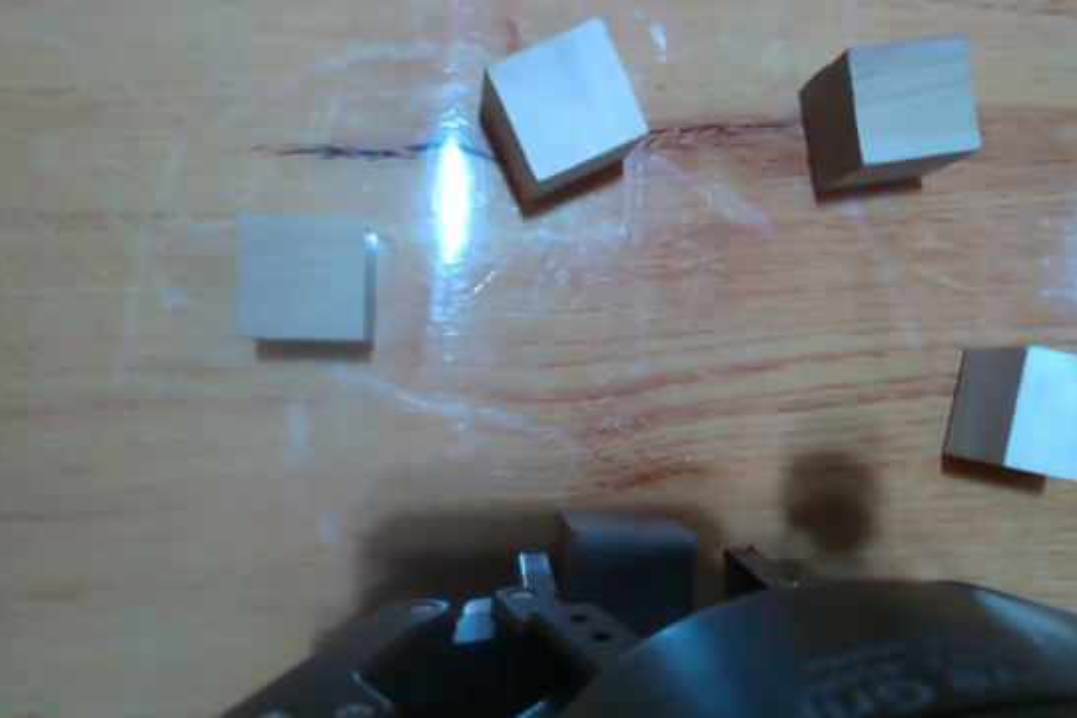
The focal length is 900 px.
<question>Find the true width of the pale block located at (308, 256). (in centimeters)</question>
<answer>3.1</answer>
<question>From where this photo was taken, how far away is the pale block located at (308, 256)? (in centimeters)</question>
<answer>21.0</answer>
